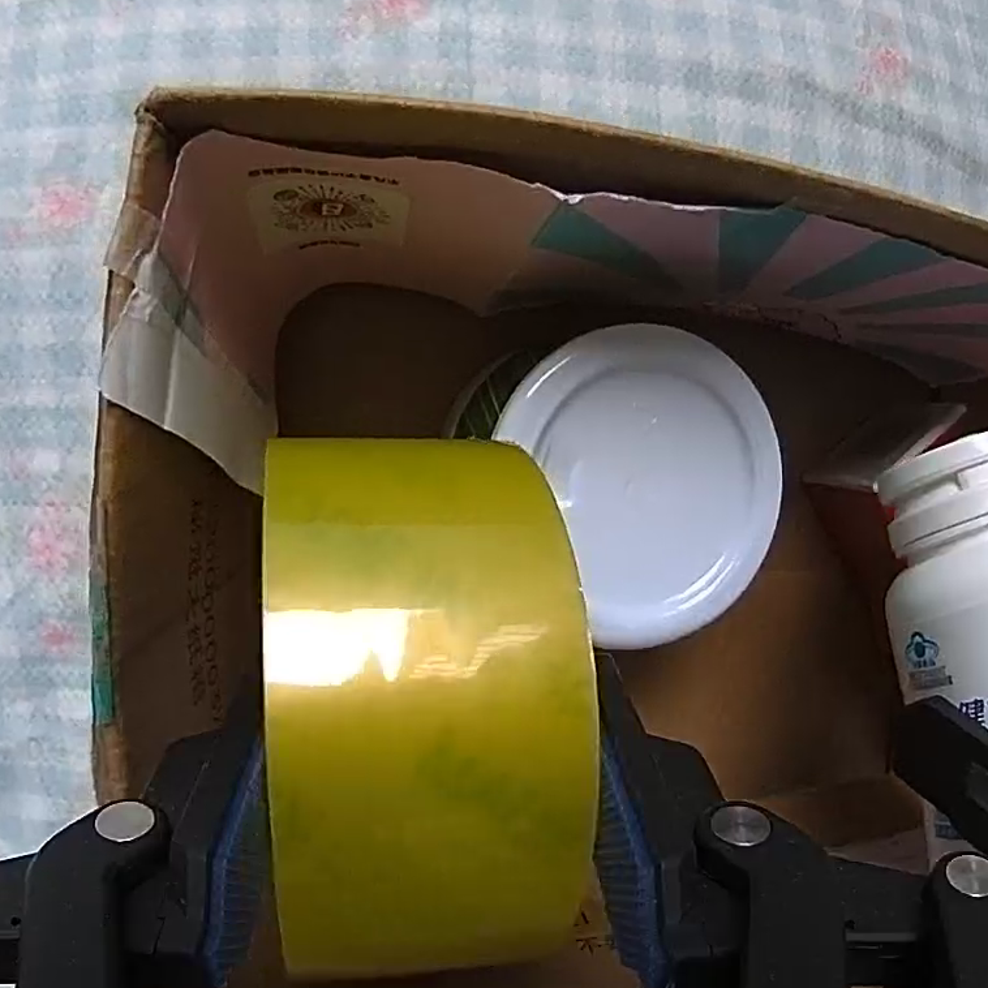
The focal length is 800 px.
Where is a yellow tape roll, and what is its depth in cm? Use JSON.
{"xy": [424, 622], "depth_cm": 9.0}
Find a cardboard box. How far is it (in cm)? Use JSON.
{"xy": [338, 263], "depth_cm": 17.7}
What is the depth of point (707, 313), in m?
0.20
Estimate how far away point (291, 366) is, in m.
0.20
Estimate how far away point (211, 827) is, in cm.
7.7
